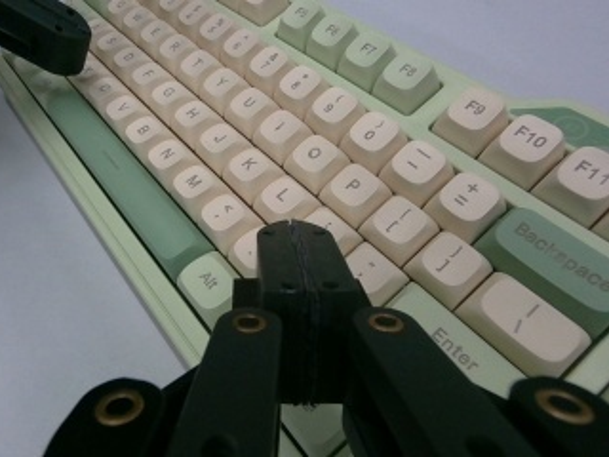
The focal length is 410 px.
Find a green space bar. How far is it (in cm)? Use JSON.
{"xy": [170, 233], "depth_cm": 14.3}
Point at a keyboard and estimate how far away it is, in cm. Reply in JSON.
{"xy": [248, 115], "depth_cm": 16.1}
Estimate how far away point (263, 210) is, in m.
0.14
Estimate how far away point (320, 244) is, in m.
0.09
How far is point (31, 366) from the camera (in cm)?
15.7
